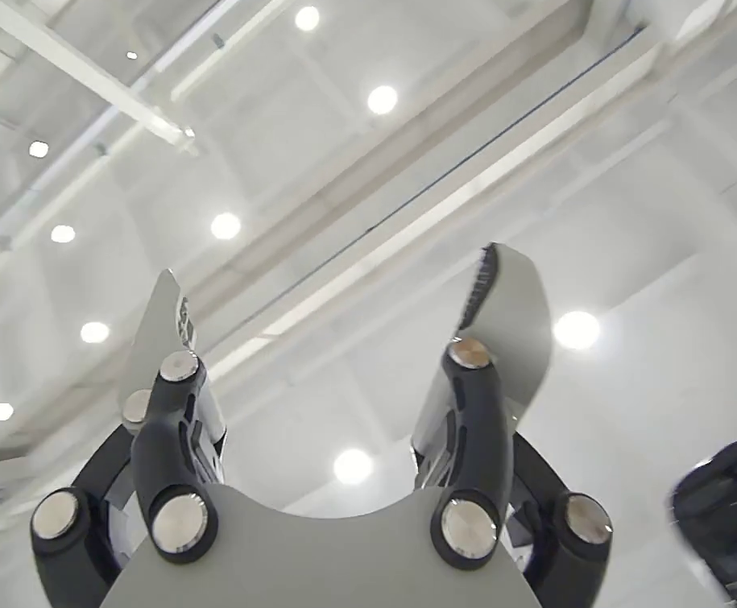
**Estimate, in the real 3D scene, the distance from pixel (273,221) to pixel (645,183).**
They're about 3520 mm apart.

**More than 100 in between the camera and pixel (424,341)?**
yes

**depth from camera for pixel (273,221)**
3735 mm.

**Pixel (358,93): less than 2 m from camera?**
no

